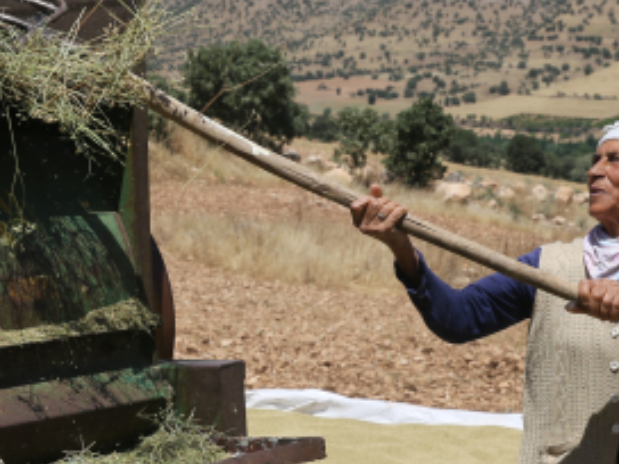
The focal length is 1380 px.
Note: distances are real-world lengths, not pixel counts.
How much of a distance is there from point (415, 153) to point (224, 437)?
24490 mm

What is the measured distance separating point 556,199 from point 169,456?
85.8 feet

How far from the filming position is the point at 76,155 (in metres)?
3.60

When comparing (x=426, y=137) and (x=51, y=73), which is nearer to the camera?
(x=51, y=73)

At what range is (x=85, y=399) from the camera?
11.5 feet

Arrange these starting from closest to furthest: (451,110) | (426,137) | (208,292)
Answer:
(208,292), (426,137), (451,110)

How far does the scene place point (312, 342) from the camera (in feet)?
36.1

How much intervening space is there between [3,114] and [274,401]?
5.23 metres

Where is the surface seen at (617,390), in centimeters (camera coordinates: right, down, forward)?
(72, 37, 331)

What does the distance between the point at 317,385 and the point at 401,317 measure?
8.29 feet

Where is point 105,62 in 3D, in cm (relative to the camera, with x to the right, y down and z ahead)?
(-52, -43, 348)

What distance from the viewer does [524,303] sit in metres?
3.60

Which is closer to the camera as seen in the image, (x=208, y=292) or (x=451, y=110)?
(x=208, y=292)

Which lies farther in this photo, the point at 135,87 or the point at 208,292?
the point at 208,292

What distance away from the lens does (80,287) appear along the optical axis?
3556mm

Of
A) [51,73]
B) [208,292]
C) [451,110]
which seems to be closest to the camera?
[51,73]

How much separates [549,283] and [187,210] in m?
14.5

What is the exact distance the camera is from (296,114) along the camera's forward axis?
122 ft

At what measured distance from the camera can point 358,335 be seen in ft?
37.0

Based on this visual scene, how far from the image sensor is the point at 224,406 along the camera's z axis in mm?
3644

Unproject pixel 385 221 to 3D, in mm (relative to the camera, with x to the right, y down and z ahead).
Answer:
(182, -25, 3346)

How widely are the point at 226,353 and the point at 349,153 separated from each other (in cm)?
1768

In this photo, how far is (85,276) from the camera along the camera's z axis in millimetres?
3569
